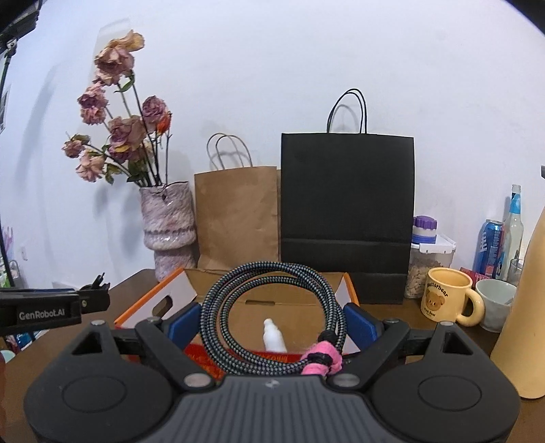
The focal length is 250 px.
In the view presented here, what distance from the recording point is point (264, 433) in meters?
0.04

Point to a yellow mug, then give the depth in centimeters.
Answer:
(446, 295), 36.2 centimeters

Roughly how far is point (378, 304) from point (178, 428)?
0.50m

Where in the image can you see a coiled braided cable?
(273, 307)

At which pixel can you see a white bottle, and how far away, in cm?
(273, 336), 34.6 cm

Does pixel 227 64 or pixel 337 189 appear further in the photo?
pixel 227 64

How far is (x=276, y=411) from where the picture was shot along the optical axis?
0.04 m

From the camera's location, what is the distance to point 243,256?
55.3 centimetres

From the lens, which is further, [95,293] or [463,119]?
[463,119]

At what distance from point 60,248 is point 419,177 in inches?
52.59

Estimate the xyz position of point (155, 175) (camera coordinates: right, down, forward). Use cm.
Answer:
(-28.3, -16.8, 54.2)

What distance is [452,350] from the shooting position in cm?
7.0

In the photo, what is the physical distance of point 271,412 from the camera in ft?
0.15

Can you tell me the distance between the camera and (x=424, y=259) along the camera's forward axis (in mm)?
442

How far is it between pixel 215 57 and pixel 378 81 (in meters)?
0.41

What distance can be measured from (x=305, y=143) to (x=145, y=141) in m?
0.36

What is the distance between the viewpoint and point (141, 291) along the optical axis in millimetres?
544

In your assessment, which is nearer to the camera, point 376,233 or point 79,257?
point 376,233

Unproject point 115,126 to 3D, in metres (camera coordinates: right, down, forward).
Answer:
(-0.304, -0.229, 0.377)

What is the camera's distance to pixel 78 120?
633 mm
